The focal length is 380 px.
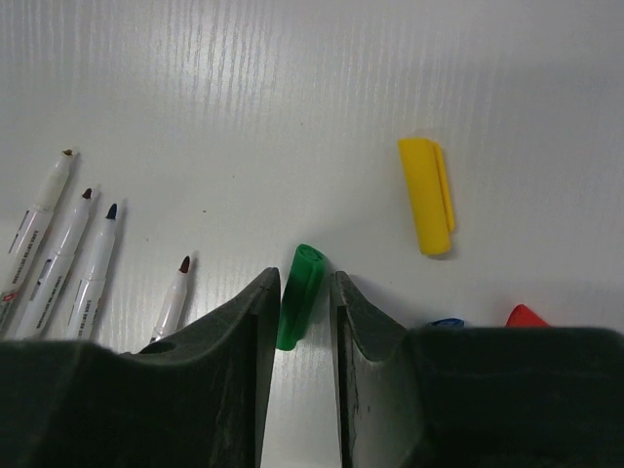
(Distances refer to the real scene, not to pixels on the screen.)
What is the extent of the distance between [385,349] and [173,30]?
0.153m

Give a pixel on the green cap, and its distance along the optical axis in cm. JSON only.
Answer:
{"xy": [300, 292], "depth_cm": 14.9}

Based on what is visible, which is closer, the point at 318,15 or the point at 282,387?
the point at 318,15

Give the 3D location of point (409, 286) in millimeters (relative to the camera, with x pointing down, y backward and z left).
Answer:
(21, -147, -35)

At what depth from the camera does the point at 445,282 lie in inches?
5.66

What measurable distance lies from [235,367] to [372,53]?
118 mm

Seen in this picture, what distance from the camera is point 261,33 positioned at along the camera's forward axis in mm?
149

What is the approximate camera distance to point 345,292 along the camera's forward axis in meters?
0.114

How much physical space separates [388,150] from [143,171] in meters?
0.105

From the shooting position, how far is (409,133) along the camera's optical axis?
5.54 inches

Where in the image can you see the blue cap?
(447,322)

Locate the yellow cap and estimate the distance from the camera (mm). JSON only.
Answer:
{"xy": [427, 195], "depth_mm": 135}

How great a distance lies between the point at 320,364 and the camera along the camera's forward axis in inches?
6.24

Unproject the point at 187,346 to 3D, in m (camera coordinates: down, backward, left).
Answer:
(0.023, -0.075, 0.026)

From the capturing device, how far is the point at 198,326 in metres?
0.090

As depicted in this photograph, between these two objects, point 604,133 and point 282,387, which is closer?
point 604,133

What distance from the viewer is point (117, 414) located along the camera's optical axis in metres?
0.041

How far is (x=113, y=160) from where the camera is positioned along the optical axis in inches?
6.66

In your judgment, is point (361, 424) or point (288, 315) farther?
point (288, 315)

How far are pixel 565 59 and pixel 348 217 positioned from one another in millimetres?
91
